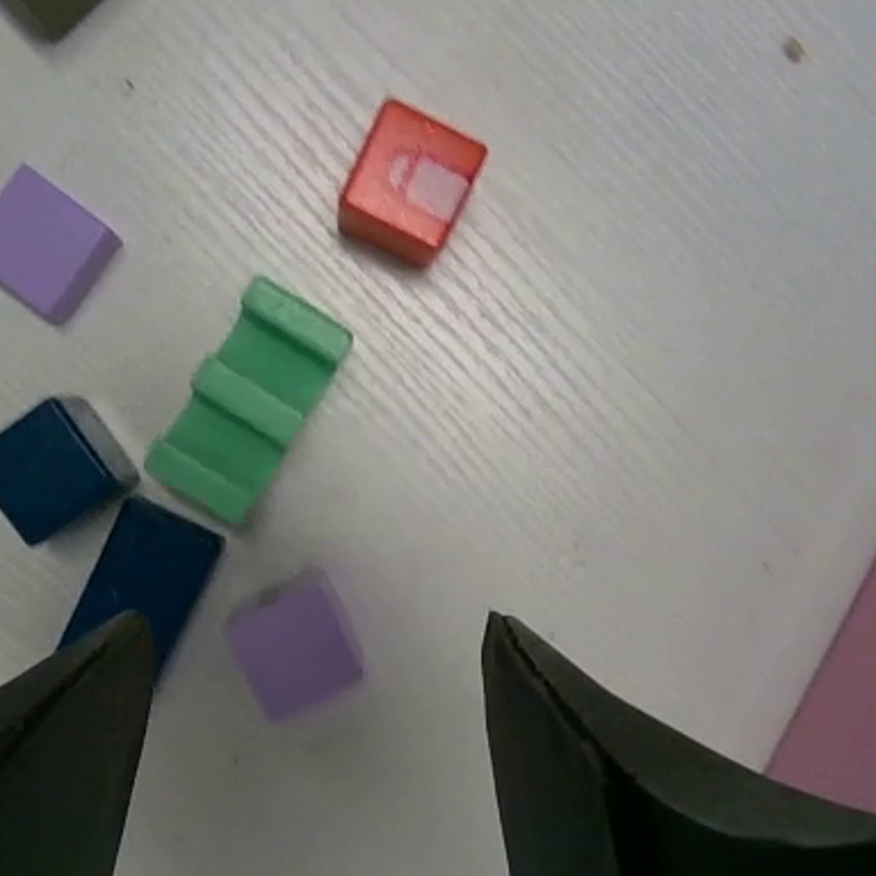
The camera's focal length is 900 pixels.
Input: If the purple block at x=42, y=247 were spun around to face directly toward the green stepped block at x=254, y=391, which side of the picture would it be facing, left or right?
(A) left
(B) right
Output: B
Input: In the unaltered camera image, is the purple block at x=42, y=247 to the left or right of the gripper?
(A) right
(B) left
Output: B
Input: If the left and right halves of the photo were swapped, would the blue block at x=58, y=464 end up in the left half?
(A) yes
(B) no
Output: B
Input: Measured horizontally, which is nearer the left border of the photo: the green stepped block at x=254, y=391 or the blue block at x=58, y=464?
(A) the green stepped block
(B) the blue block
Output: B
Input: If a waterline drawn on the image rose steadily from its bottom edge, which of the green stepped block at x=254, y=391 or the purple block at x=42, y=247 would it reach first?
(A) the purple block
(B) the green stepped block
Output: B
